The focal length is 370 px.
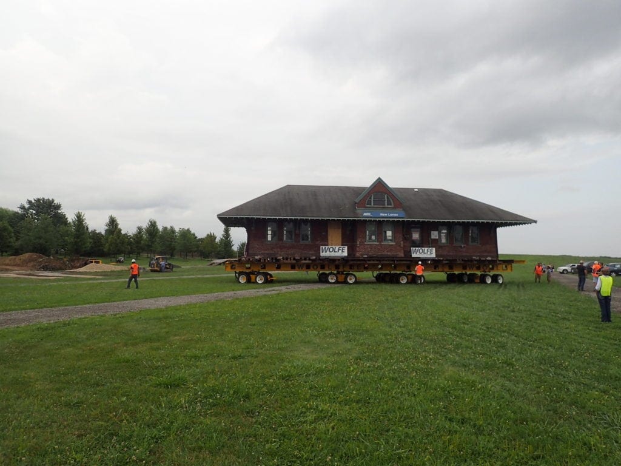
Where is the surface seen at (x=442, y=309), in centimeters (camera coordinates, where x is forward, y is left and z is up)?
(1421, -508, -293)

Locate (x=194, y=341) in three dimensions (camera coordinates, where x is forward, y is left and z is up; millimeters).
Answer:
(9008, 2819, -2642)

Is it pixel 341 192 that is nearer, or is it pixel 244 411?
pixel 244 411

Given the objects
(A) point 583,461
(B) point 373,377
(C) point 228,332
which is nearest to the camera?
(A) point 583,461

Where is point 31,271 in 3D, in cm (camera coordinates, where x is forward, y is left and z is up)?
(4244, 3211, -443)

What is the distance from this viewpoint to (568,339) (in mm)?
9859

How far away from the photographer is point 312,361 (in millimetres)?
7461

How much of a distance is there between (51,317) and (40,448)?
954 centimetres

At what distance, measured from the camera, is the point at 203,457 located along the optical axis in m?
4.40

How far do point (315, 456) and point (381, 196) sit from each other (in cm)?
2756

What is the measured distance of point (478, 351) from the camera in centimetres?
852

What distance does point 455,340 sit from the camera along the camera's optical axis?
9.32 meters

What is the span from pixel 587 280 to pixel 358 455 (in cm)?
4373

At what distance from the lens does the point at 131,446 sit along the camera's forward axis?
462cm

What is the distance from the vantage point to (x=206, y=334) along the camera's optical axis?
9.73m

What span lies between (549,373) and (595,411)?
61.0 inches

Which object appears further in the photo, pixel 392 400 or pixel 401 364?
pixel 401 364

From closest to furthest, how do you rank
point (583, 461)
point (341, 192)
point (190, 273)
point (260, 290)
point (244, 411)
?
1. point (583, 461)
2. point (244, 411)
3. point (260, 290)
4. point (341, 192)
5. point (190, 273)

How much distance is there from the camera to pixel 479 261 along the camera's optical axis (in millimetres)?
29828

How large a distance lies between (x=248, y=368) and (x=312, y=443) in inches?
104

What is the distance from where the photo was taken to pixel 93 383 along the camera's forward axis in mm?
6383

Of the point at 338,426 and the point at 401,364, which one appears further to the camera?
the point at 401,364

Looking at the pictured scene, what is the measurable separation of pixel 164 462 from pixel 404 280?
25.3 metres
